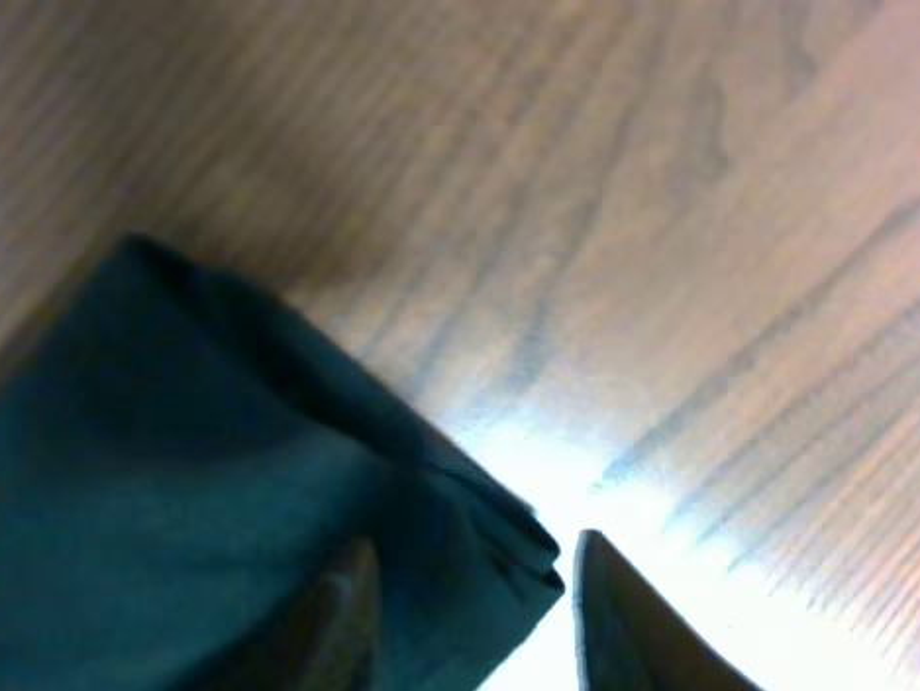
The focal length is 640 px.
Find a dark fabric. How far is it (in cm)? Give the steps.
Pixel: (187, 452)
Opposite edges: (204, 271), (204, 668)
Span in pixels = 668 − 271 = 397 px
Physical span ≈ 10.0 cm
Depth = focal length × physical span ÷ span in pixels = 640 × 10.0 ÷ 397 = 16.1 cm
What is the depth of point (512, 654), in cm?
17.8
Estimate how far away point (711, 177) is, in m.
0.169
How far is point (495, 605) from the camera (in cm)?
17.2
